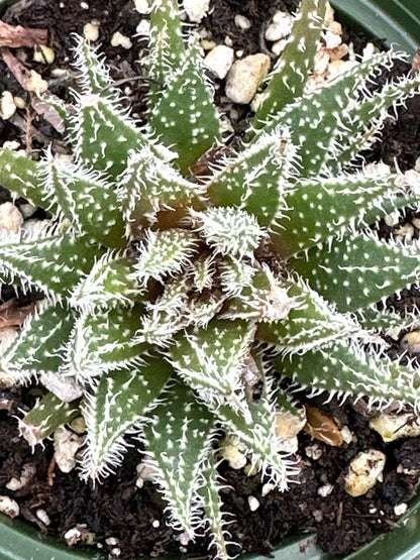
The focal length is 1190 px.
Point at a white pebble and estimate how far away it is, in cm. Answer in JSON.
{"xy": [246, 77], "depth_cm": 22.0}
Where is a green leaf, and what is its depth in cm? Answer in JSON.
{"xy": [180, 453], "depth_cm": 19.5}
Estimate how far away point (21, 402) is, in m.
0.216
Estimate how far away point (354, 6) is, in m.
0.229
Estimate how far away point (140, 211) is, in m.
0.185
